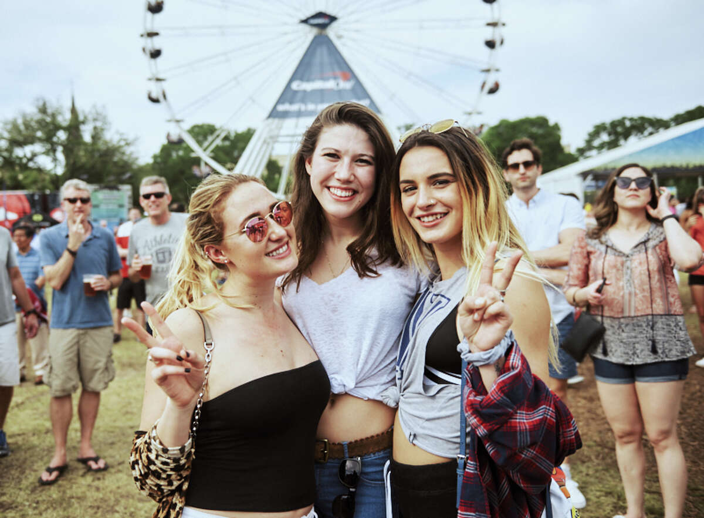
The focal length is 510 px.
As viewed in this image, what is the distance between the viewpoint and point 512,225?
186 centimetres

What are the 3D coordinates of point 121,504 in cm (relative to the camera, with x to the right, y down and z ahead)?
(-168, 179, 375)

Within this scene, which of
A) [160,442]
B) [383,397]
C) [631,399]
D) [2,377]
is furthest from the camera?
[2,377]

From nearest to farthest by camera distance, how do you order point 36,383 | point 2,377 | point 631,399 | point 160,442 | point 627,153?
point 160,442 < point 631,399 < point 2,377 < point 36,383 < point 627,153

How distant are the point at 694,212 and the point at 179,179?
5252 centimetres

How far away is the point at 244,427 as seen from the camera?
1.60 m

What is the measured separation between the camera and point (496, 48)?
14.1 meters

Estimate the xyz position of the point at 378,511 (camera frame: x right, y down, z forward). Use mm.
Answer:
(98, 951, 1934)

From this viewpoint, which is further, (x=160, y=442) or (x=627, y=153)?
(x=627, y=153)

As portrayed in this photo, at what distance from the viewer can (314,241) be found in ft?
7.36

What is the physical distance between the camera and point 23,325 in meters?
6.57

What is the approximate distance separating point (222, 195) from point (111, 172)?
4195 cm

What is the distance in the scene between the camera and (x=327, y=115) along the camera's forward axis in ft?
7.19

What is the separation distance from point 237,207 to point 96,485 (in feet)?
11.0

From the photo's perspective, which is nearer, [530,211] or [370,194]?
[370,194]

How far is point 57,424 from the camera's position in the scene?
416cm

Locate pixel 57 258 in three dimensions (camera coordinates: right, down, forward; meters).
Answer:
(-2.52, -0.01, 4.39)

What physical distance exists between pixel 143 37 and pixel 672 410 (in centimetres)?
1499

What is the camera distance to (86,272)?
4.36m

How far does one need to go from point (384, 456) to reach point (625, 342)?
1.78 meters

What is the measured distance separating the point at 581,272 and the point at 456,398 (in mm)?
2001

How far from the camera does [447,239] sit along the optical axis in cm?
186

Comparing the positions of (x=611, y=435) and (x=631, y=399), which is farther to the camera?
(x=611, y=435)
